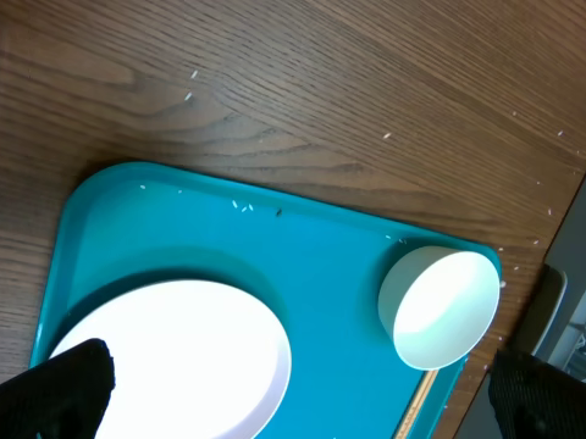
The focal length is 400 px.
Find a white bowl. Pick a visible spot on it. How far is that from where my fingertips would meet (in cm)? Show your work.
Where the fingertips would meet: pixel (299, 360), depth ≈ 9.5 cm
White bowl: pixel (438, 299), depth ≈ 39.9 cm
Ahead = object depth − fingertip depth = 39.9 − 9.5 = 30.4 cm
Right of the fingertips ≈ 13.7 cm
Down from the fingertips ≈ 4.6 cm
Distance = √(ahead² + right² + down²) = √(30.4² + 13.7² + 4.6²) = 33.7 cm
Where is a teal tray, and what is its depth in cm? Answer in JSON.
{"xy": [156, 227], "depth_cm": 27.8}
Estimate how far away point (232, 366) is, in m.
0.328
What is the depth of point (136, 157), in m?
0.262
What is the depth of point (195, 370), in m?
0.316
